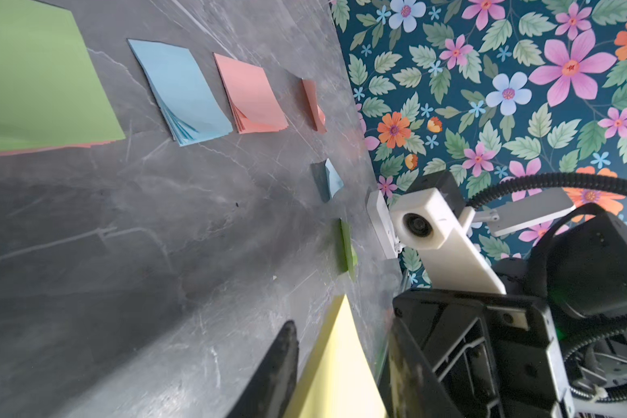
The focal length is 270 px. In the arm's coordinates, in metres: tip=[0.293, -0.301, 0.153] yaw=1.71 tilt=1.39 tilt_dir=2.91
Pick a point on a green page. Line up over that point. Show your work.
Green page: pixel (40, 98)
Going straight down, the gripper lands at: (328, 335)
Error right in the picture ≈ -0.094 m
Error up in the picture ≈ 0.095 m
Picture right, in the arm's axes = (cos(yaw), sin(yaw)) = (cos(1.71), sin(1.71)) = (-0.139, 0.990)
Picture up, in the arm's axes = (-sin(yaw), cos(yaw)) = (-0.990, -0.139)
Move = error right × picture right + error up × picture up = -0.094 × (-0.139, 0.990) + 0.095 × (-0.990, -0.139) = (-0.081, -0.106) m
Target = tip + move = (0.293, -0.301) + (-0.081, -0.106) = (0.212, -0.407) m
Distance to move = √((-0.081)² + (-0.106)²) = 0.133 m
Lined up before moving (within 0.02 m)? 0.133 ≥ 0.02, so no
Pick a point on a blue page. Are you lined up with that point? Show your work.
Blue page: pixel (196, 118)
Going straight down, the gripper lands at: (328, 335)
Error right in the picture ≈ -0.029 m
Error up in the picture ≈ 0.148 m
Picture right, in the arm's axes = (cos(yaw), sin(yaw)) = (cos(1.71), sin(1.71)) = (-0.139, 0.990)
Picture up, in the arm's axes = (-sin(yaw), cos(yaw)) = (-0.990, -0.139)
Move = error right × picture right + error up × picture up = -0.029 × (-0.139, 0.990) + 0.148 × (-0.990, -0.139) = (-0.142, -0.049) m
Target = tip + move = (0.293, -0.301) + (-0.142, -0.049) = (0.151, -0.350) m
Distance to move = √((-0.142)² + (-0.049)²) = 0.150 m
Lined up (within 0.02 m)? 0.150 ≥ 0.02, so no
